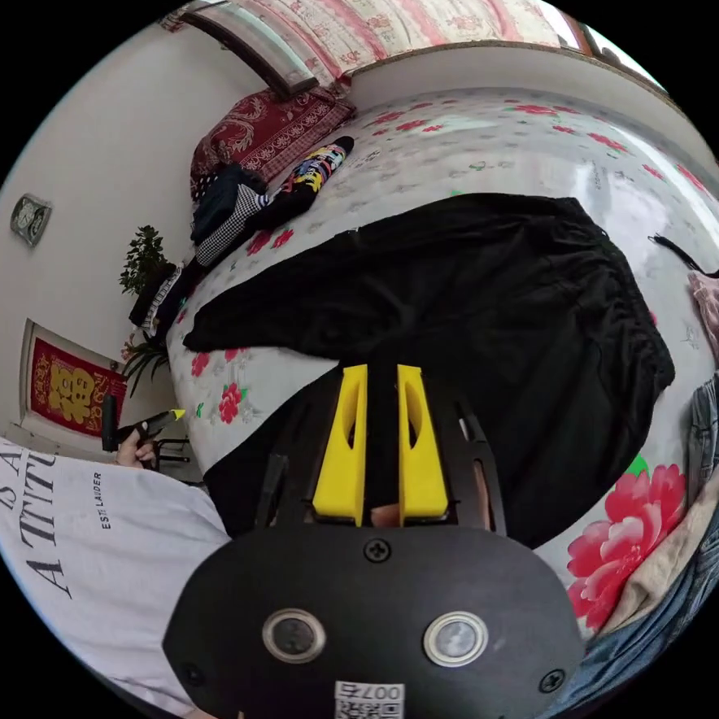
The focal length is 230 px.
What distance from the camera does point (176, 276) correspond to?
28.72 inches

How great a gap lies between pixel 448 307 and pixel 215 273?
0.801 m

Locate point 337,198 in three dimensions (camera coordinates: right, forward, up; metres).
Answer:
(-0.054, 0.468, 0.382)

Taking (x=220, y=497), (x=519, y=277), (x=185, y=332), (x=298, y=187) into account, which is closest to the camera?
(x=519, y=277)

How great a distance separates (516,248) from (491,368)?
0.457 feet

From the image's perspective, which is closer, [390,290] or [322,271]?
[390,290]

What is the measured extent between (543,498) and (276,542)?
0.186 meters

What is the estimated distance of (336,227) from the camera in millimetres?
405

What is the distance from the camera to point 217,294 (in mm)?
591

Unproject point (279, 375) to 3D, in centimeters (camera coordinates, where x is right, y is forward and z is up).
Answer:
(-11.3, 31.0, -2.1)

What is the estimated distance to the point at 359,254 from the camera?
312 millimetres

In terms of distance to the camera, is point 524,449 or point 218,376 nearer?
point 524,449

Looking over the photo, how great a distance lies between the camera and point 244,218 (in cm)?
60.7

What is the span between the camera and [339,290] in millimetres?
312

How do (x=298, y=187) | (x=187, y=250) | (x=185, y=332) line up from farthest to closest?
(x=187, y=250)
(x=185, y=332)
(x=298, y=187)

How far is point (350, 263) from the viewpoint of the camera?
317 mm

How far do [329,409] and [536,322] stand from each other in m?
0.199

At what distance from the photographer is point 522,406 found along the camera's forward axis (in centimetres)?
15.2

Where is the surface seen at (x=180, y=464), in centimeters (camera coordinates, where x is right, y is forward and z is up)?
(-177.3, 169.6, -99.2)

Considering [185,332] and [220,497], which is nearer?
[220,497]

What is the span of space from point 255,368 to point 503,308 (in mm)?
346

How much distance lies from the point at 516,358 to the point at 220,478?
1.330 feet

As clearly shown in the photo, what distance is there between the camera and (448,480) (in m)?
0.061
